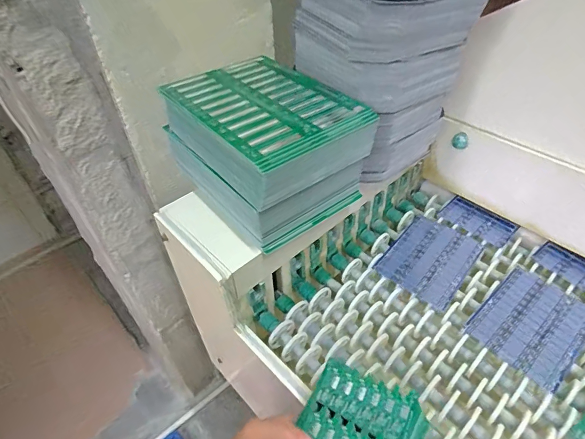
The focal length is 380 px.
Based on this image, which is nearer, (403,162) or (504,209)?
(403,162)

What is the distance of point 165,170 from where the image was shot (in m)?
0.770

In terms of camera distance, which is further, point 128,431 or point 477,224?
point 128,431

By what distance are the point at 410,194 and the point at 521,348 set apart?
31.1 cm

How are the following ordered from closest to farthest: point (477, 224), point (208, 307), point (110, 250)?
point (477, 224) → point (110, 250) → point (208, 307)

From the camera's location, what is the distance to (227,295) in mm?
434

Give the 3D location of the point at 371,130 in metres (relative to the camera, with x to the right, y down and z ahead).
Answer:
(0.088, -0.099, 0.415)

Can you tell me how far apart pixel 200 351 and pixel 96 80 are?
79.5 cm

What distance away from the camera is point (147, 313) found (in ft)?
3.458

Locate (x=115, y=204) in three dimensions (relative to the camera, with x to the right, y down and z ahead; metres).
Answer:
(-0.352, -0.029, 0.754)

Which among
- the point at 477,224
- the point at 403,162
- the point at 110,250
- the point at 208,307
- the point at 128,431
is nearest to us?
the point at 403,162

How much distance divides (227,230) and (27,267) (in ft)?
6.670

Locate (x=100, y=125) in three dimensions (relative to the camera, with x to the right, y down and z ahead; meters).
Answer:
(-0.334, -0.163, 0.661)

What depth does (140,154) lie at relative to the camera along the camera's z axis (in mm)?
716

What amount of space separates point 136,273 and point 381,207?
24.05 inches

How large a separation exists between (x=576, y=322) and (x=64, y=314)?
79.41 inches

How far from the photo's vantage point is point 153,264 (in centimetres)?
90.1

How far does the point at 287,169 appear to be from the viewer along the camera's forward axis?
1.179 ft

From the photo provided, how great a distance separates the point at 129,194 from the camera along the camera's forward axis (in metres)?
0.762

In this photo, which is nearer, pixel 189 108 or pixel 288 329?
pixel 189 108

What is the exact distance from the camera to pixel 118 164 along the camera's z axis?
28.06 inches

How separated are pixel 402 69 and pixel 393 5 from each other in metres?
0.067

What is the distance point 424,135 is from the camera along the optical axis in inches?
20.34
